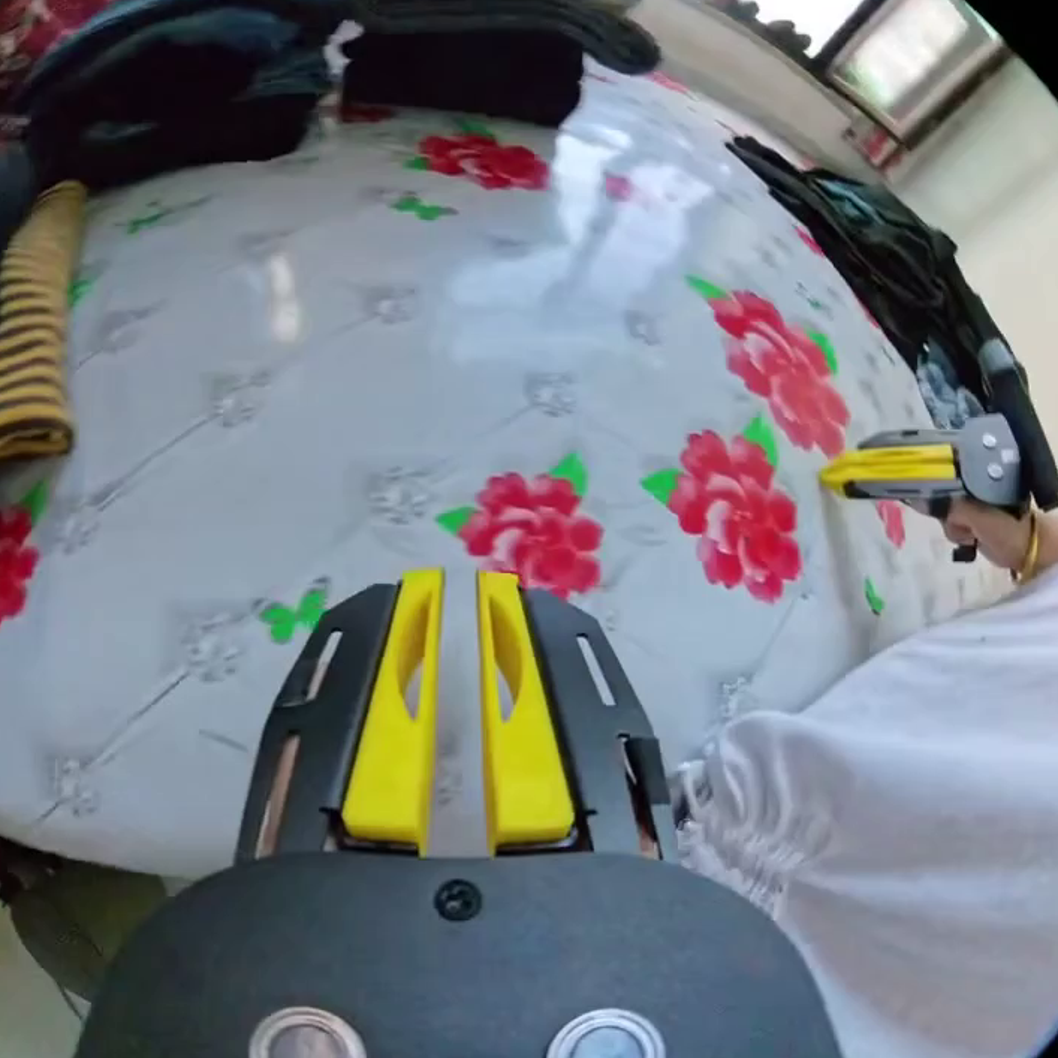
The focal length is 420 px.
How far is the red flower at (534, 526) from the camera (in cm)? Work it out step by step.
Real size ≈ 8.8 cm
Opposite edges: (477, 505), (599, 550)
Size in the image = √((599 - 477)² + (550 - 505)²) = 130 px
Distance = focal length · real size / size in the image = 420 · 8.8 / 130 = 28.4 cm
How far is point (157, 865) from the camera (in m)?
0.183
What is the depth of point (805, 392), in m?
0.373
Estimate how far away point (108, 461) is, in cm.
22.5
